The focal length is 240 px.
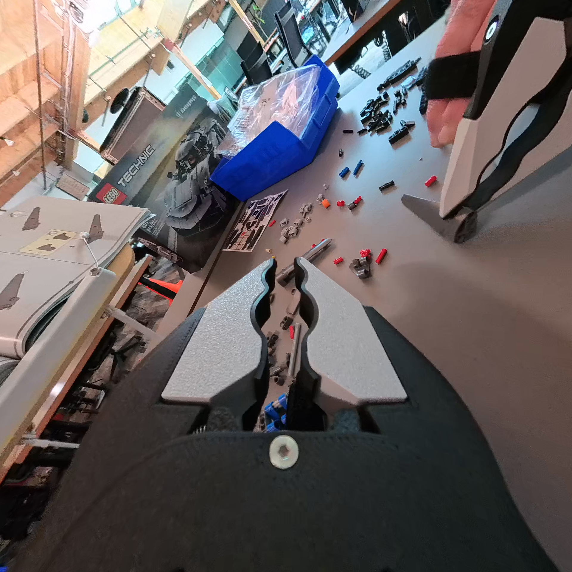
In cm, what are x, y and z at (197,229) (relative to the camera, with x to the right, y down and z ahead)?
(-22.1, -14.2, 60.3)

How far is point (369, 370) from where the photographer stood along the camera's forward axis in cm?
7.0

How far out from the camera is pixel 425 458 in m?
0.052

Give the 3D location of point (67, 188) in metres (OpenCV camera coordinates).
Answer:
(-3.106, -1.385, 3.407)

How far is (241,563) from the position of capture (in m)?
0.037

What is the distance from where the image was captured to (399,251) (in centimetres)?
22.1

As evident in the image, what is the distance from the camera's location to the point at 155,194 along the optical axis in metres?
0.540

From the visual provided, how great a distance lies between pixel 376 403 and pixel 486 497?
2.4 centimetres

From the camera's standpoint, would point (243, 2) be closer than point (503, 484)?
No

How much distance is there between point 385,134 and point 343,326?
14.37 inches

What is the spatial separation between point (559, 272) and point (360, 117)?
1.342 feet

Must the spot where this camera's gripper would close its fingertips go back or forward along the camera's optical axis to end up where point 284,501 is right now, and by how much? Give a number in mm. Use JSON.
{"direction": "back", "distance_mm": 109}

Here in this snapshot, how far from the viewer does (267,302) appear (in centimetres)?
10.5

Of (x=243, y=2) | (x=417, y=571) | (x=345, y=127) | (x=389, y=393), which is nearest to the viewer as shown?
(x=417, y=571)

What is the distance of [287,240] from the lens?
37.9 centimetres

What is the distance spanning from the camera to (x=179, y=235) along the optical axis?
574 mm

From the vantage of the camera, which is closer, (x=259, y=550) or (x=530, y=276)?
(x=259, y=550)

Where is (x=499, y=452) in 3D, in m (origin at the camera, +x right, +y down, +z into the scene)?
(0.105, 0.082, 0.118)

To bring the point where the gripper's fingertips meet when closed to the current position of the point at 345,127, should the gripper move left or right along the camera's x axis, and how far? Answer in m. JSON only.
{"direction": "right", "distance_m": 0.111}

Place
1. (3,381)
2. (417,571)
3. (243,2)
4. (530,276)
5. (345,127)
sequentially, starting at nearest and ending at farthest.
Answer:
(417,571) → (530,276) → (3,381) → (345,127) → (243,2)

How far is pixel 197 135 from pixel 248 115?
0.145 m

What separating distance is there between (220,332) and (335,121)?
56.6 centimetres

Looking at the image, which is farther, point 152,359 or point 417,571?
point 152,359

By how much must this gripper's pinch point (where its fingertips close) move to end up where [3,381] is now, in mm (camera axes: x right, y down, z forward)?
(-253, 101, 64)

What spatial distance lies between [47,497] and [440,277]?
179.44 inches

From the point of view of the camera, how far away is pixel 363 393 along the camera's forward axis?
0.211 feet

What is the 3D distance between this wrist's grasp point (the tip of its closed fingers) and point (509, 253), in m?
0.149
